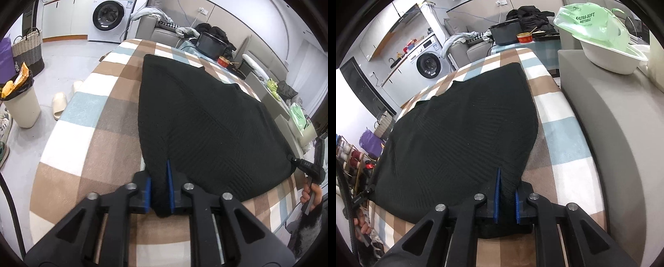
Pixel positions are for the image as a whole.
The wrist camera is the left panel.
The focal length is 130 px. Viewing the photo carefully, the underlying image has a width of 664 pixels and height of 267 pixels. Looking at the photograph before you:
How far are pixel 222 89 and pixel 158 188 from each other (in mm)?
275

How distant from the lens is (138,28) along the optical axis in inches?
43.34

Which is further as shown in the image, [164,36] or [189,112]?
[164,36]

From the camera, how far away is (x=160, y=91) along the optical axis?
187 mm

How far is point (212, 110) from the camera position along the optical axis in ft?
0.668

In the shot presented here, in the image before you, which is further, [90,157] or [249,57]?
[249,57]

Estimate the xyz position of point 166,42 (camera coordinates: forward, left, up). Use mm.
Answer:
(1228, -77, 1032)

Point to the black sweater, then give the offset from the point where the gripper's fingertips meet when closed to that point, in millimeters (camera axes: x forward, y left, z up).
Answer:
(204,127), offset (45, -65, 39)

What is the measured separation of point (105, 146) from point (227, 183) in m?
0.162

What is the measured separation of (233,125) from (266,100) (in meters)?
0.729

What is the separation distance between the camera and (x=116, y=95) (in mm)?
197

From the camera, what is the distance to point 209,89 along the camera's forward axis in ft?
0.803

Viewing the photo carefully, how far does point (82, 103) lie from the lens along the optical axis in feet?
0.544

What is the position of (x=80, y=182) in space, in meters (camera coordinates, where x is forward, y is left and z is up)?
(0.108, 0.085, -0.056)

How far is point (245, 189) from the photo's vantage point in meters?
0.138

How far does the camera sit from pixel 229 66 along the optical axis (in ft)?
2.964

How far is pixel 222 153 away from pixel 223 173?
2.9 centimetres

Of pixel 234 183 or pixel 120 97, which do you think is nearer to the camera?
pixel 234 183
